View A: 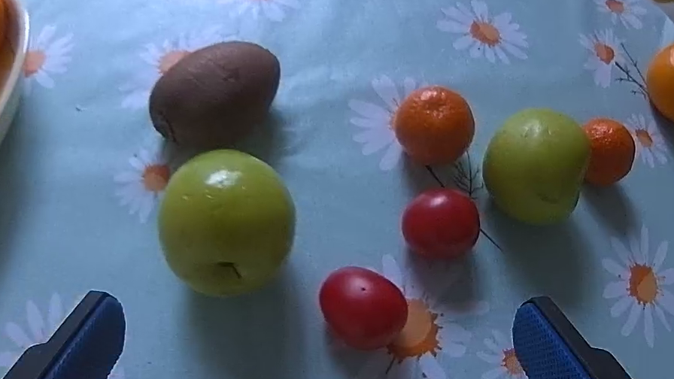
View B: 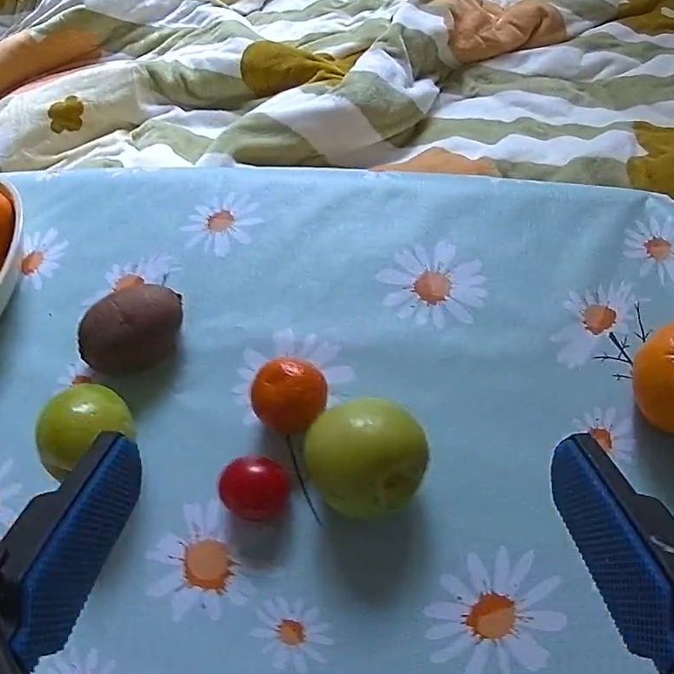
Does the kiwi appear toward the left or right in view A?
left
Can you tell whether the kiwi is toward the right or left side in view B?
left
